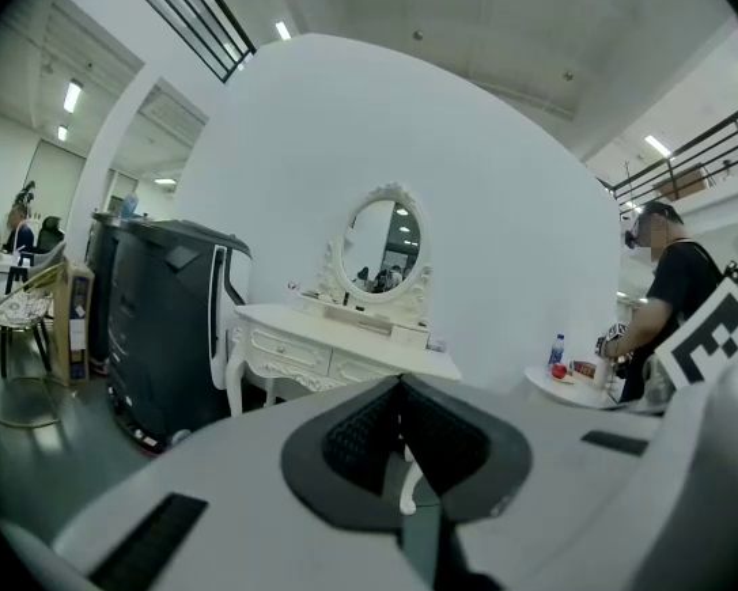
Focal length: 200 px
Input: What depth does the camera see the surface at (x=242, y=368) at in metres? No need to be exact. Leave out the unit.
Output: 0.89
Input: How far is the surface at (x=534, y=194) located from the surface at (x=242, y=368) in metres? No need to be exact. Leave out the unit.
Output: 1.89
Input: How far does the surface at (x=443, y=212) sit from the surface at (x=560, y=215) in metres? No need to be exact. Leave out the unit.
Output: 0.80
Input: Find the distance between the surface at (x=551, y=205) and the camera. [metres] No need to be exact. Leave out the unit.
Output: 0.93
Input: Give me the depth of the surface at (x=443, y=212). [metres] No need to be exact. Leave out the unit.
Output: 1.05
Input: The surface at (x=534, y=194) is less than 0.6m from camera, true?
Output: Nope.
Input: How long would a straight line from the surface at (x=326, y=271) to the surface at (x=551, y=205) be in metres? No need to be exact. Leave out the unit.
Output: 1.47
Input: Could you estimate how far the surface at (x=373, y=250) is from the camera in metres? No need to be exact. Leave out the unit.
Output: 1.15
